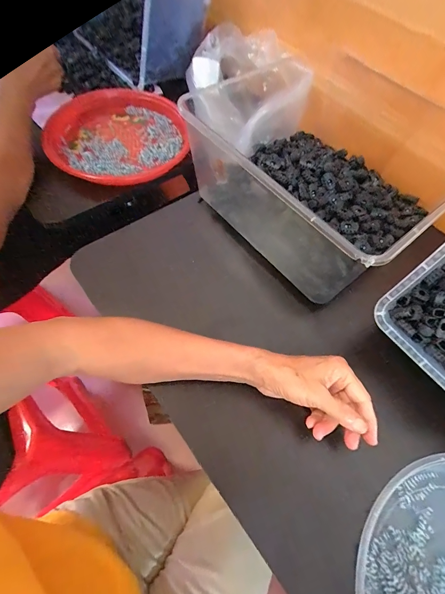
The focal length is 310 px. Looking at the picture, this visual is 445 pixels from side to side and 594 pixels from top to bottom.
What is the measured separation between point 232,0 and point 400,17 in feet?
1.231

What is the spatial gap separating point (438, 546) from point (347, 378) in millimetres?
171

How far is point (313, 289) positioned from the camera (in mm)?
389

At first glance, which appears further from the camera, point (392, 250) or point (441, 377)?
point (441, 377)

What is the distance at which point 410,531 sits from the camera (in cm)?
29.0

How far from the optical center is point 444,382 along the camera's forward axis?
1.007ft

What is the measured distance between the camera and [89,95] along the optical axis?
59.0 cm

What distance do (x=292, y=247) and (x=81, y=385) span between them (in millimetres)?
895

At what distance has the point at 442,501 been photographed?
1.001 feet

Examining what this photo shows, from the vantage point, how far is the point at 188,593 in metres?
0.369

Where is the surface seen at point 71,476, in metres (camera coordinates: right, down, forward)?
(-0.333, 0.395, 0.677)

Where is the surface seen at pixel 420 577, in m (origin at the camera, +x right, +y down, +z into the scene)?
(0.178, 0.251, 0.274)

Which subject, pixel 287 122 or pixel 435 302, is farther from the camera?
pixel 287 122

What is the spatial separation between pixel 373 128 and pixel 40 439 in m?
0.873

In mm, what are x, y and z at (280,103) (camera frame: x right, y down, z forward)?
(92, -307, 487)

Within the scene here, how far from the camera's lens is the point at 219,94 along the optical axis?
549mm

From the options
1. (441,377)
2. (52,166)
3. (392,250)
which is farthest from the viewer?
(52,166)

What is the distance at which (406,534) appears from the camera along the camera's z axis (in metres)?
0.289

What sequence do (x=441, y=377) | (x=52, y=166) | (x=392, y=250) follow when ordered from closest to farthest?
1. (x=392, y=250)
2. (x=441, y=377)
3. (x=52, y=166)

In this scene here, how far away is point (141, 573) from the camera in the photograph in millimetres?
406

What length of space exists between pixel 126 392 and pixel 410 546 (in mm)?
906

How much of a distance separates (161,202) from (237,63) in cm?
34.8

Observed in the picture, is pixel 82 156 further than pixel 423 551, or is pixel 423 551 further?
pixel 82 156
